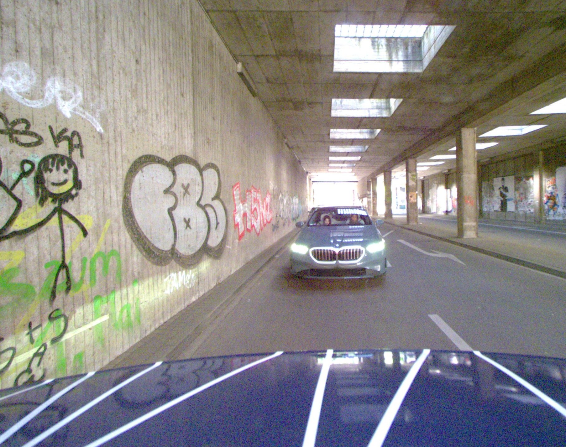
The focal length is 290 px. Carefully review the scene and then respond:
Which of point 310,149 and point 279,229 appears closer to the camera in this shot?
point 279,229

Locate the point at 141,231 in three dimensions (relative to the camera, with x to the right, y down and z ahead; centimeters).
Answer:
(-157, 8, 359)

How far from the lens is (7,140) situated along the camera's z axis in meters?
2.23

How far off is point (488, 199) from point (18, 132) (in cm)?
2673

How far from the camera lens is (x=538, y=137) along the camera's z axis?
12.9m

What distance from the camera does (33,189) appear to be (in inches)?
94.1

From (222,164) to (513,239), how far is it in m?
11.7

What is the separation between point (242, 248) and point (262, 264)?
1.07 metres

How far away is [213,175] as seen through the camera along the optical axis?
5561mm

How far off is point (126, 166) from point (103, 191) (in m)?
0.42

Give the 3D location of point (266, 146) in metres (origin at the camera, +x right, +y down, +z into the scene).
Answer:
(-0.52, -2.74, 10.19)

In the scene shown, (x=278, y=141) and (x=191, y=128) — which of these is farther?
(x=278, y=141)

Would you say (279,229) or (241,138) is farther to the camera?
(279,229)

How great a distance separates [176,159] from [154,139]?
1.75 ft

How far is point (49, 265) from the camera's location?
8.34 ft

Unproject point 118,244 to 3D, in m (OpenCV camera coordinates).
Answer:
(-1.61, 0.20, 3.22)

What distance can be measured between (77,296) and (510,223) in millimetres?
22084

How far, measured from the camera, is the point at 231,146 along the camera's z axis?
6518 mm

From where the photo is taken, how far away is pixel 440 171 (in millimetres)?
29614

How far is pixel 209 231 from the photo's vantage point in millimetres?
5475

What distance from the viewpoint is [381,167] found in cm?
2455

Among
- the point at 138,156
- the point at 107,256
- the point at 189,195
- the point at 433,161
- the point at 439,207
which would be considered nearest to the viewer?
the point at 107,256

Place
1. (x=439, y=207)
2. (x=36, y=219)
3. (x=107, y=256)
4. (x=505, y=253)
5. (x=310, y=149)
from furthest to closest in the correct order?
1. (x=439, y=207)
2. (x=310, y=149)
3. (x=505, y=253)
4. (x=107, y=256)
5. (x=36, y=219)
